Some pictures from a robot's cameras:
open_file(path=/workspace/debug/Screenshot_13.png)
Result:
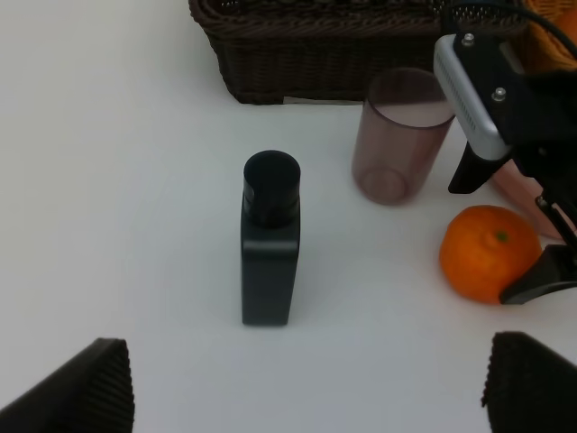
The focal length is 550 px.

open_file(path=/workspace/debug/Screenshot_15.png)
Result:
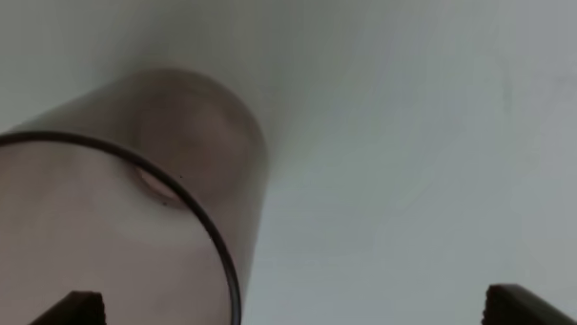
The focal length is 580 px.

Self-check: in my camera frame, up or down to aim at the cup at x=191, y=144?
up
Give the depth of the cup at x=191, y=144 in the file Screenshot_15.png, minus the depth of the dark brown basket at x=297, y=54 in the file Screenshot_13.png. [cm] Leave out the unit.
-30.4
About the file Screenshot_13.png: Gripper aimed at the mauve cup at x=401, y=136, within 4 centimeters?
No.
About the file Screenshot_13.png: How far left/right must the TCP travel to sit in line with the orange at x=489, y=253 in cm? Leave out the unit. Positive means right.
+13.5
